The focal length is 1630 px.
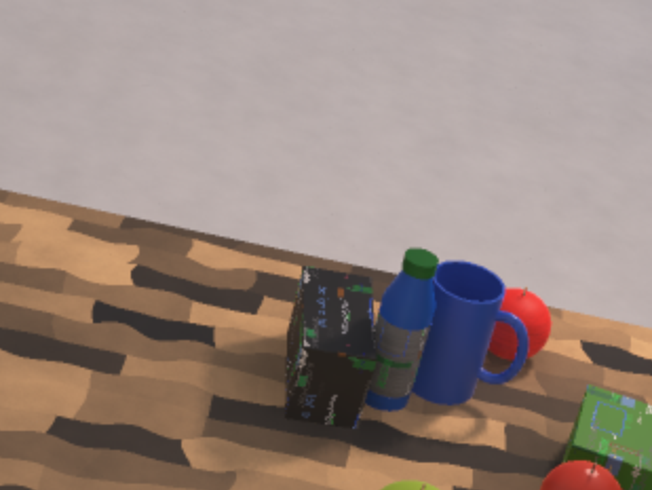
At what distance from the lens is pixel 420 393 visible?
58.53 inches

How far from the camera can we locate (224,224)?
296.3 centimetres

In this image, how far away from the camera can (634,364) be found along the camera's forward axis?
161.2cm

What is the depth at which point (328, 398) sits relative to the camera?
1.410 metres

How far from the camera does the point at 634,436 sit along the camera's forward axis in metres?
1.398

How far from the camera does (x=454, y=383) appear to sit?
1474 millimetres

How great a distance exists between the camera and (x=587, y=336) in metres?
1.638
